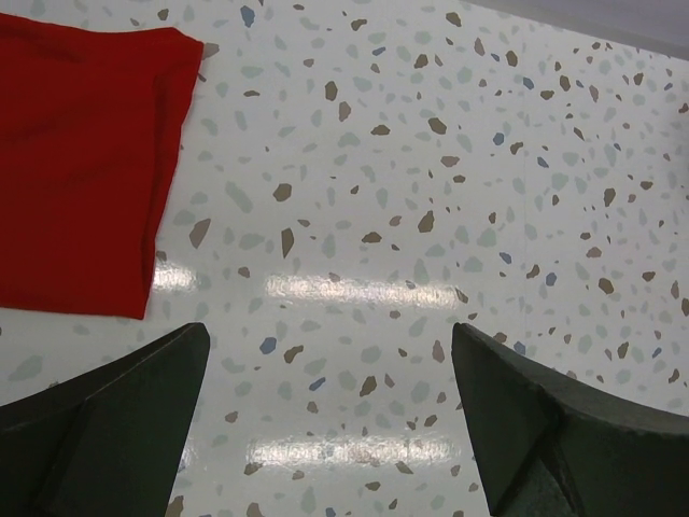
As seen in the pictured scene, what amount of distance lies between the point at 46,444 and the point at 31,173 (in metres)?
0.31

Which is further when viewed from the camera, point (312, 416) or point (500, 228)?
point (500, 228)

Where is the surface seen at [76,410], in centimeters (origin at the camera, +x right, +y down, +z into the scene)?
(-5.1, 2.7, 7.7)

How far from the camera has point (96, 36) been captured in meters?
0.35

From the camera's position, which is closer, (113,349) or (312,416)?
(113,349)

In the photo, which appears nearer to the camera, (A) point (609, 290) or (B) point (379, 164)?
(B) point (379, 164)

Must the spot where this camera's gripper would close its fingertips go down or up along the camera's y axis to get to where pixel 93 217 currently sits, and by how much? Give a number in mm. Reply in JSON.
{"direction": "up", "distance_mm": 58}

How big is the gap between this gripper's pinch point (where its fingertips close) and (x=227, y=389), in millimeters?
230

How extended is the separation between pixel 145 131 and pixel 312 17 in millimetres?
202

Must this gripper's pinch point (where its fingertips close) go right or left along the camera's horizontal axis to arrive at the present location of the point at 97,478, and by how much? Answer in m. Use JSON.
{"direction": "left", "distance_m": 0.042}

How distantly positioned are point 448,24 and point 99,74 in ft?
1.12

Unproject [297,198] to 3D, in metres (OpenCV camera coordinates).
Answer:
(-0.049, -0.057, 0.379)

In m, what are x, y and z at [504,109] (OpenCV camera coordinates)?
(0.165, -0.164, 0.449)

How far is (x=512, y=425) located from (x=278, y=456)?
0.30 m

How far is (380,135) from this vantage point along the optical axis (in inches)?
16.07

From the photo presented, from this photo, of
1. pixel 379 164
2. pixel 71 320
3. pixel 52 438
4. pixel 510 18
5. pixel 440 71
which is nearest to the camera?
pixel 52 438

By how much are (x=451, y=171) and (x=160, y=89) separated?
27.5 centimetres

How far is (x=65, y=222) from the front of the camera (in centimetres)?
30.9

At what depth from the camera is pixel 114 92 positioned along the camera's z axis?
0.32m

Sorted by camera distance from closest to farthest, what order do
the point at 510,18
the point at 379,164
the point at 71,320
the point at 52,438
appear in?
the point at 52,438, the point at 71,320, the point at 379,164, the point at 510,18

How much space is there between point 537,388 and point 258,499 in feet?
1.06

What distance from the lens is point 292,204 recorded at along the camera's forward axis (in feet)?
1.24

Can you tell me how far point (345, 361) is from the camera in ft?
1.21

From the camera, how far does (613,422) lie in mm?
63

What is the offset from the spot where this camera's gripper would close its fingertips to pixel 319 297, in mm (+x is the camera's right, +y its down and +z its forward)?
(-20, 7, 224)

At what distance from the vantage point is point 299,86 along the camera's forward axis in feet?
1.29

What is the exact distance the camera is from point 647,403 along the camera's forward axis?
44.5cm
